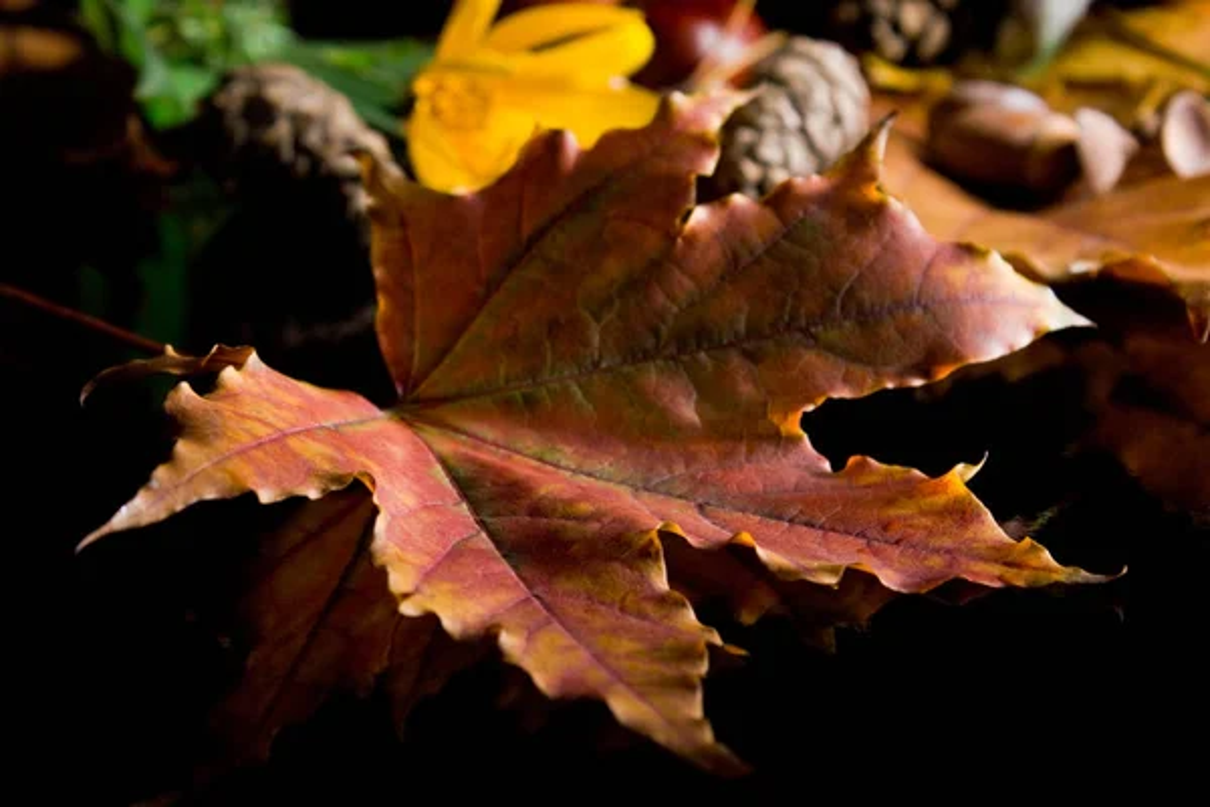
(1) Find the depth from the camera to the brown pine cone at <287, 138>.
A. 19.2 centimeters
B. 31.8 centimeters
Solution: B.
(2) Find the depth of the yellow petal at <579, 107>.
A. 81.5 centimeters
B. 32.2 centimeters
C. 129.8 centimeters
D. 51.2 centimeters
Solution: B.
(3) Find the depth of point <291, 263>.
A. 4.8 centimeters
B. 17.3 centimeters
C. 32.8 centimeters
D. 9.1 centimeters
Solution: C.
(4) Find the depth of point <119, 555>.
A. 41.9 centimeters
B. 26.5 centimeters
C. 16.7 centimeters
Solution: B.
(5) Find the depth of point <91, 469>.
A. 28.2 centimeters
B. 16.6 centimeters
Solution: A.
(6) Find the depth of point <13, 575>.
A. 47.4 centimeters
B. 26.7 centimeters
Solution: B.
